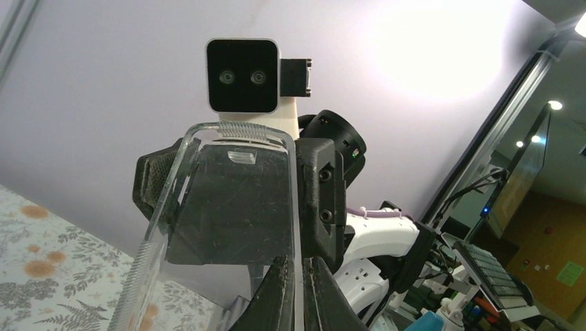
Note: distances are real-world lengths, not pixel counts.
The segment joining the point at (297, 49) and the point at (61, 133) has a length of 57.3 cm.
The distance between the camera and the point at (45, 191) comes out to 68.3 cm.
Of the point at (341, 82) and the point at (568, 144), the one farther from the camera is the point at (568, 144).
